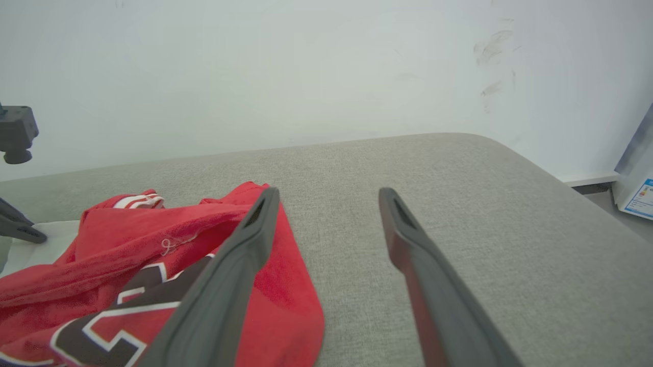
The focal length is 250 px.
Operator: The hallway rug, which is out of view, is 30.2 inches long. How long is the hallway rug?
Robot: 30.2 inches
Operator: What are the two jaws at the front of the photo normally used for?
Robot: They are normally used for gripping and picking up objects.
Operator: Where along the depth axis is the surface at (108, 92), counting from the camera in mm? Digits only.
Robot: 520
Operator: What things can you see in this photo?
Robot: Red cloth, grey table, pale wall, gripper jaws, part of other dark equipment.
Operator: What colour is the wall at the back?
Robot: The wall is a pale, whitish colour.
Operator: Who is nearer to the camera, the pale wall at (305, 67) or the surface at (287, 217)?
Robot: surface at (287, 217)
Operator: Please report the distance between the lens and the surface at (410, 35). (Unit: mm) Digits only.
Robot: 506
Operator: how far away is the red cloth at (127, 245) from the camera in this shot
(Unit: mm) Digits only.
Robot: 147
